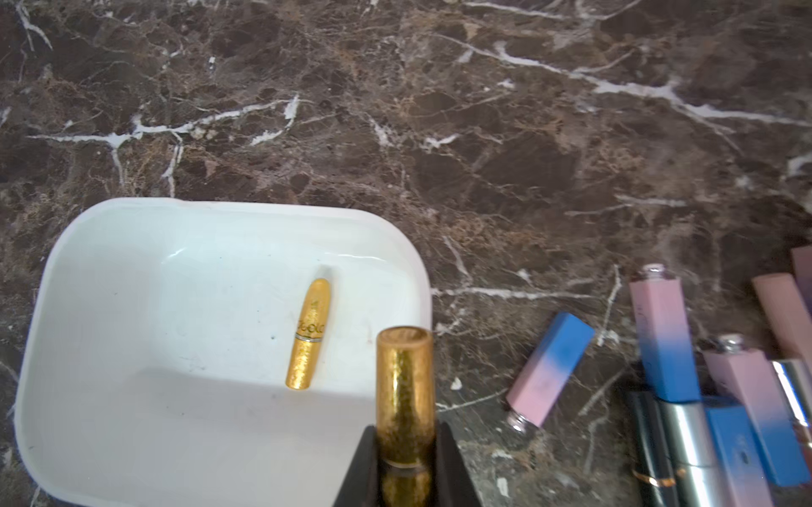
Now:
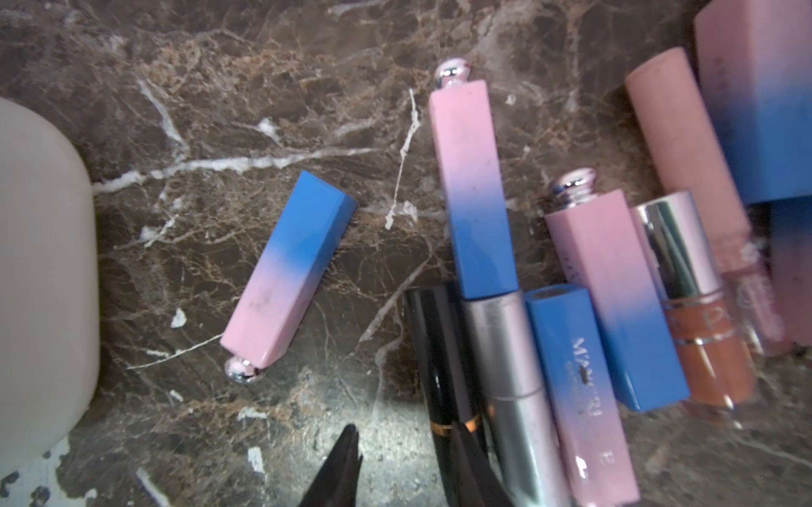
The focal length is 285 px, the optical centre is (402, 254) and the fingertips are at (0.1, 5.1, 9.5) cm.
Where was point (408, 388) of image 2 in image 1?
[610, 450]
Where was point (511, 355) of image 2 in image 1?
[697, 440]
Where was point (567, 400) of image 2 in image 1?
[733, 472]
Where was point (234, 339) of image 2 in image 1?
[522, 406]
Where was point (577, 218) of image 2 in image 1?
[735, 363]
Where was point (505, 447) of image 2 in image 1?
[691, 497]
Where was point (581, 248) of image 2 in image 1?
[738, 381]
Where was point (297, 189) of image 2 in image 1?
[566, 324]
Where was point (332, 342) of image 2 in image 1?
[560, 413]
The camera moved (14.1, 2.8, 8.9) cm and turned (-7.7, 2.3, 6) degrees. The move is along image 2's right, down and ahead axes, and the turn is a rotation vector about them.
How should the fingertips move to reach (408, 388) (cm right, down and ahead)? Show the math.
Match in image 1: (610, 450)
Lens distortion: small
Corrected for the turn = (610, 450) rotated by (7.7, -2.3, -6) degrees = (594, 374)
Disparity in x = 594 - 408 = 186 px
Pixels from centre = 594 - 402 = 192 px
Depth = (focal length × move right - pixels from centre × move ahead) / disparity = (285 × 14.1 - 192 × 8.9) / 186 = (4018.5 - 1708.8) / 186 = 2309.7 / 186 = 12.4 cm
Right of the camera ≈ 0.3 cm
Down from the camera ≈ 5.4 cm
From the fingertips = (right, down, depth) - fingertips = (0.3, 5.4, 12.4) - (0.1, 5.1, 9.5) = (0.2, 0.3, 2.9) cm
Between the fingers? no
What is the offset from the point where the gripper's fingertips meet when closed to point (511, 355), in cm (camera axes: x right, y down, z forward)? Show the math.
Match in image 1: (697, 440)
Lens distortion: small
Corrected for the turn = (697, 440) rotated by (7.7, -2.3, -6) degrees = (670, 357)
Disparity in x = 670 - 511 = 159 px
Pixels from centre = 670 - 402 = 268 px
Depth = (focal length × move right - pixels from centre × move ahead) / disparity = (285 × 14.1 - 268 × 8.9) / 159 = (4018.5 - 2385.2) / 159 = 1633.3 / 159 = 10.3 cm
Right of the camera ≈ 3.9 cm
Down from the camera ≈ 3.4 cm
From the fingertips = (right, down, depth) - fingertips = (3.9, 3.4, 10.3) - (0.1, 5.1, 9.5) = (3.8, -1.7, 0.8) cm
Between the fingers? maybe
